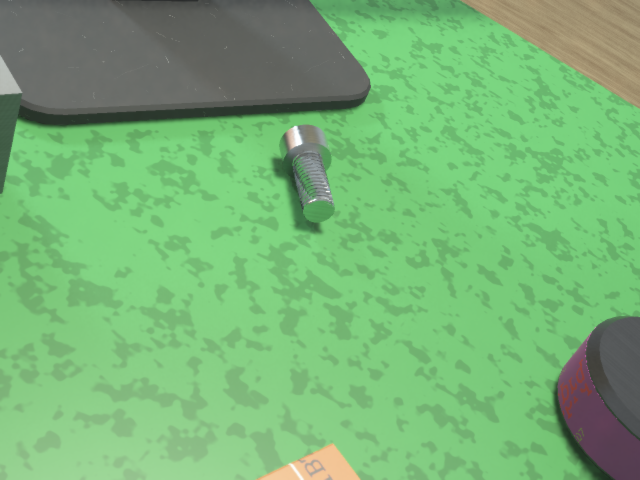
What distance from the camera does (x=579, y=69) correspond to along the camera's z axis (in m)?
2.572

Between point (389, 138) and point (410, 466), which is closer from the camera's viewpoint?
point (410, 466)

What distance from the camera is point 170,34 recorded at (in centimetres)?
55.0

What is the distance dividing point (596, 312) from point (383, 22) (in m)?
0.252

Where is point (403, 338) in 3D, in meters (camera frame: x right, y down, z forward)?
(0.038, 0.045, 0.459)

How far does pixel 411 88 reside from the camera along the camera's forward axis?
0.619 m

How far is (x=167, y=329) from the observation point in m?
0.413

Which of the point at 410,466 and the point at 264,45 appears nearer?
the point at 410,466

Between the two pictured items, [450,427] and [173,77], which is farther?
[173,77]

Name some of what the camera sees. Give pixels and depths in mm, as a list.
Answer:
- bolt (309, 169): 493 mm

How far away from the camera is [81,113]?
47.9cm

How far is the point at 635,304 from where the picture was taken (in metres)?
0.540

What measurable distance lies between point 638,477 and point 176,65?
0.994 ft

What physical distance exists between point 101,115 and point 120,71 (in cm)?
3.5

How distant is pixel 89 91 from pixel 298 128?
10.3cm

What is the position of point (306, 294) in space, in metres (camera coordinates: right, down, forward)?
(-0.006, 0.025, 0.457)

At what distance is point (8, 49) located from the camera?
1.611ft

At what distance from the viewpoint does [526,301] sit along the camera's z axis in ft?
1.671
